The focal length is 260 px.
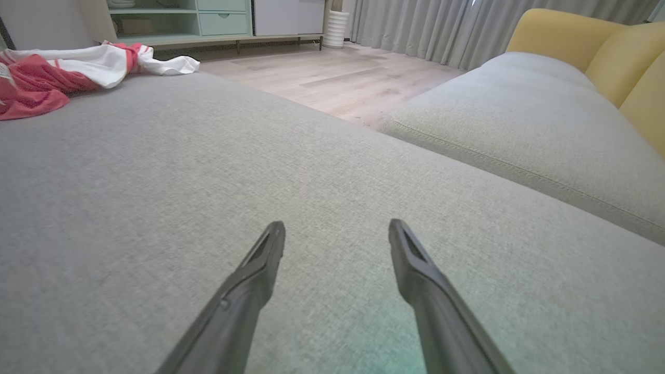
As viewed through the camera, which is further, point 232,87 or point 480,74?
point 480,74

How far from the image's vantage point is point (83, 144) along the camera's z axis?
222 mm

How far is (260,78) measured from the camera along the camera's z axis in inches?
72.19

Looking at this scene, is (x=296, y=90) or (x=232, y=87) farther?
(x=296, y=90)

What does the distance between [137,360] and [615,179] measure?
58.1 centimetres

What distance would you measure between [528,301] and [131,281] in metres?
0.215

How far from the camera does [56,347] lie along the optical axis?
0.099m

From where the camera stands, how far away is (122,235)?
14.7 cm

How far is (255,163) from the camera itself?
22.0 cm

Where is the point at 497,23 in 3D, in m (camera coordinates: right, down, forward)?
(1.771, -1.756, 2.802)

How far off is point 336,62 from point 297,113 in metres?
2.440

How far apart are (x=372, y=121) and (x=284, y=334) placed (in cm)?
140.5

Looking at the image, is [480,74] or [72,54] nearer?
[72,54]

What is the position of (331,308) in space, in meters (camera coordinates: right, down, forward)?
(0.000, 0.060, 0.122)

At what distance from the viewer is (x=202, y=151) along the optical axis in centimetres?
22.7

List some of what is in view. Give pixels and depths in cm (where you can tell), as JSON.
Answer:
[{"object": "grey sofa", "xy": [520, 119], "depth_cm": 49.0}, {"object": "garment", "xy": [46, 78]}]

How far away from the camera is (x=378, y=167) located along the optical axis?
0.241 m

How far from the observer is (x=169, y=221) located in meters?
0.159
